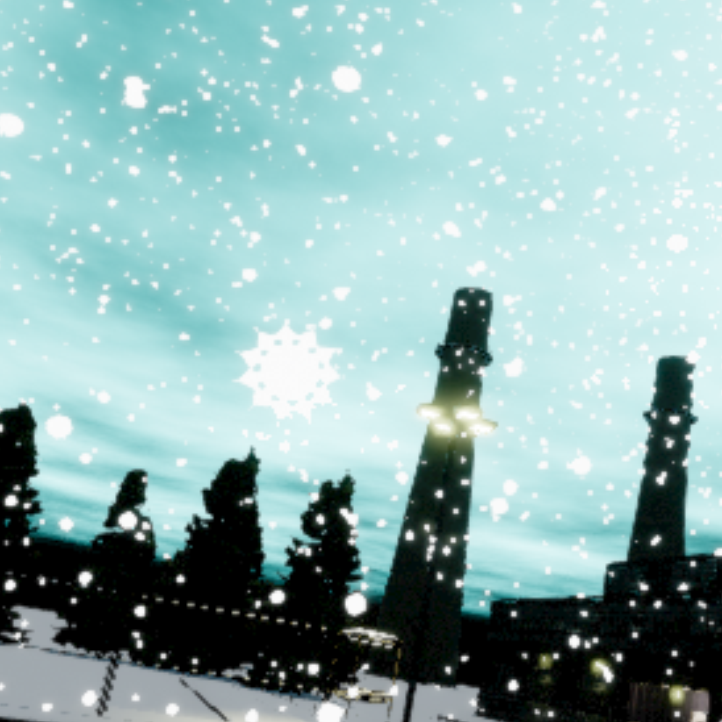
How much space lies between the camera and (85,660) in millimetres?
46266

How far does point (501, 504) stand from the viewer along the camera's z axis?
6.98m

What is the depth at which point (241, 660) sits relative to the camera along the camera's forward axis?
160 ft

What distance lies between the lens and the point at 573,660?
146 feet

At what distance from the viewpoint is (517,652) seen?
51.1 m

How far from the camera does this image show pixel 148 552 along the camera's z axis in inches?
2478

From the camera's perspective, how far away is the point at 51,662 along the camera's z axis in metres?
39.7
